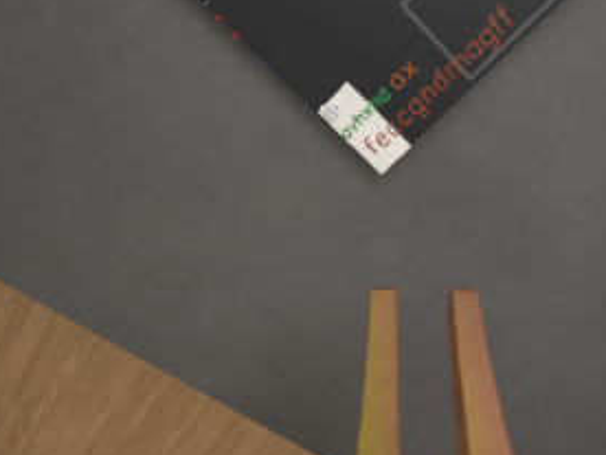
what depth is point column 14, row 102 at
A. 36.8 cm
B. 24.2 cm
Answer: B
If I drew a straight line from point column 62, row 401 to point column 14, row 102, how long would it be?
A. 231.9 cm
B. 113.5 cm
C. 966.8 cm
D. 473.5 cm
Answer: B
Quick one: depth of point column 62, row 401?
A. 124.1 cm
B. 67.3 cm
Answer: A
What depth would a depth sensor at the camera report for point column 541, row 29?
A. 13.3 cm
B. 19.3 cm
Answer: B
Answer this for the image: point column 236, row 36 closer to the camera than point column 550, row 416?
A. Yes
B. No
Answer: A
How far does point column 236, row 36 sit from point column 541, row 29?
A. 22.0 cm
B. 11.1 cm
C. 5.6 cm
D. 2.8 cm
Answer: B
